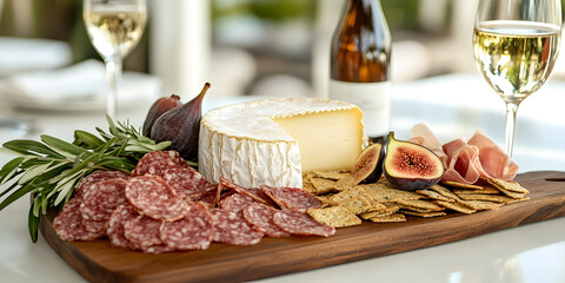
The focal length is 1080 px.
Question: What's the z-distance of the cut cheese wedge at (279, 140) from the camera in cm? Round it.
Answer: 98

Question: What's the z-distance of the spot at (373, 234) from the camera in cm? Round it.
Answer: 89

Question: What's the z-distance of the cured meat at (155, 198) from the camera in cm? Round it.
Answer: 86

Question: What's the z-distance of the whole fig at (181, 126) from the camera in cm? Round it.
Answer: 102

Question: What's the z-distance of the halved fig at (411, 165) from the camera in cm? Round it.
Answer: 95

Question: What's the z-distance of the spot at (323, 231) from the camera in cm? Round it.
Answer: 87

